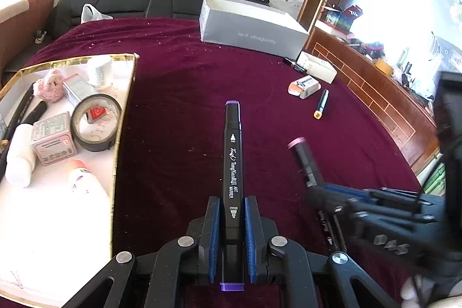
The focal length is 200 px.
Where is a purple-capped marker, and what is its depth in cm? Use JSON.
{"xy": [233, 160], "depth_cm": 13.1}
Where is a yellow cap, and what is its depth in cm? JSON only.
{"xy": [318, 115], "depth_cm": 32.8}
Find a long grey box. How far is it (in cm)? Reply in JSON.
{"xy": [252, 29], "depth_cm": 43.1}
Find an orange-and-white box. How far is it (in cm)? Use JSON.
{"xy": [304, 87], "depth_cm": 36.7}
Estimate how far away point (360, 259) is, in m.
0.158
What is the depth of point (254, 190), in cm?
19.5
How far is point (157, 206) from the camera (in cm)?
15.7
